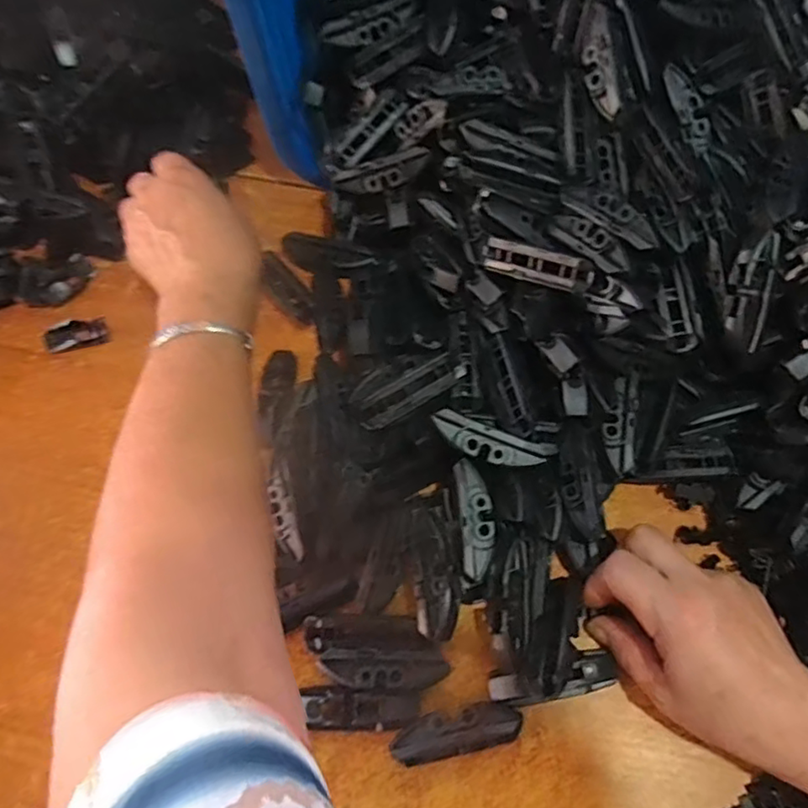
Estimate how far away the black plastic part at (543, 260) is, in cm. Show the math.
Endpoints: (481, 251), (591, 279)
Real size ≈ 7.1 cm
Size in the image = √((591 − 481)² + (279 − 251)²) = 114 px
Focal length ≈ 610 px
Depth = focal length × real size ÷ size in the image = 610 × 7.1 ÷ 114 = 38.0 cm
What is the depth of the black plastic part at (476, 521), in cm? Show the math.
Endpoints: (465, 458), (478, 585)
Real size ≈ 7.4 cm
Size in the image = √((478 − 465)² + (585 − 458)²) = 128 px
Depth = focal length × real size ÷ size in the image = 610 × 7.4 ÷ 128 = 35.3 cm
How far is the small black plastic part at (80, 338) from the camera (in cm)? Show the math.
Endpoints: (43, 342), (107, 327)
Real size ≈ 4.7 cm
Size in the image = √((107 − 43)² + (342 − 327)²) = 66 px
Depth = focal length × real size ÷ size in the image = 610 × 4.7 ÷ 66 = 43.4 cm
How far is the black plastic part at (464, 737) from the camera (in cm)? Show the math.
Endpoints: (390, 747), (523, 717)
Real size ≈ 7.5 cm
Size in the image = √((523 − 390)² + (747 − 717)²) = 136 px
Depth = focal length × real size ÷ size in the image = 610 × 7.5 ÷ 136 = 33.6 cm
